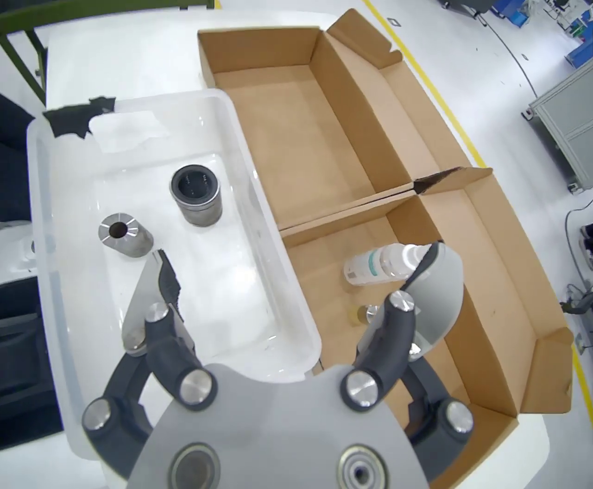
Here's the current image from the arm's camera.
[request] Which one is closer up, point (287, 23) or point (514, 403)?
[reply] point (514, 403)
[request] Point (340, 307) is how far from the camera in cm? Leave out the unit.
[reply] 29.7
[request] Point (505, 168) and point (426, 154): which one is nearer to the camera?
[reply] point (426, 154)
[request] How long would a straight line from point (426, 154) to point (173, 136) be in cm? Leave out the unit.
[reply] 44.1
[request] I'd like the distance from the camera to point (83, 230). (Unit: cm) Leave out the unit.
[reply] 26.1
